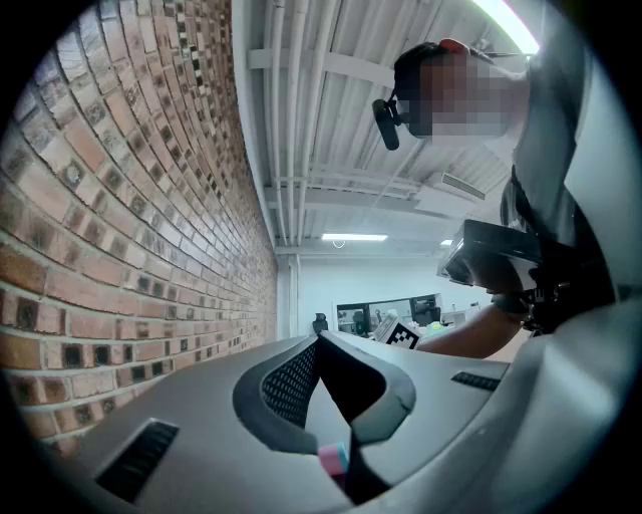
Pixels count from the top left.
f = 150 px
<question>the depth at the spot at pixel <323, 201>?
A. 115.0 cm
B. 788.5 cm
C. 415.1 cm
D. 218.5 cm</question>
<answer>D.</answer>
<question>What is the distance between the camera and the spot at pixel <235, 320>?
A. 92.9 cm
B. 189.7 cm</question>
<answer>A.</answer>
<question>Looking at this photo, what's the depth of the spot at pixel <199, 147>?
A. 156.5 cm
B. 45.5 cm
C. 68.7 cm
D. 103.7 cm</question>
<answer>B.</answer>
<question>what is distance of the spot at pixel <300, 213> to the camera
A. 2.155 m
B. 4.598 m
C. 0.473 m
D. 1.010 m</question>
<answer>A.</answer>
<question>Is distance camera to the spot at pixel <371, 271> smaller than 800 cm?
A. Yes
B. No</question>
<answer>A.</answer>
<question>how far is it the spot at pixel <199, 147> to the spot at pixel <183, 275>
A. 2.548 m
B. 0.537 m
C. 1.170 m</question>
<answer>B.</answer>
